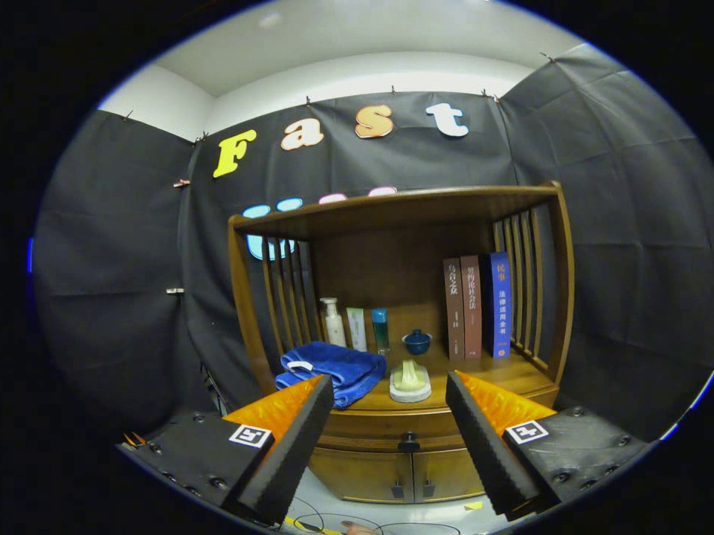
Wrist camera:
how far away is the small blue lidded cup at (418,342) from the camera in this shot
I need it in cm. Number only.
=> 53.3
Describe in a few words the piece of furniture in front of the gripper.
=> wooden cabinet with an open shelf
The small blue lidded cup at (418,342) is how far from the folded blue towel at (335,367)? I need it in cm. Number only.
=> 22.0
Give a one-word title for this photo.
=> Shelf
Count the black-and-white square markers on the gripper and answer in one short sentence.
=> There are two square markers on the gripper.
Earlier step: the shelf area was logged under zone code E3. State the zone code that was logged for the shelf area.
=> zone E3
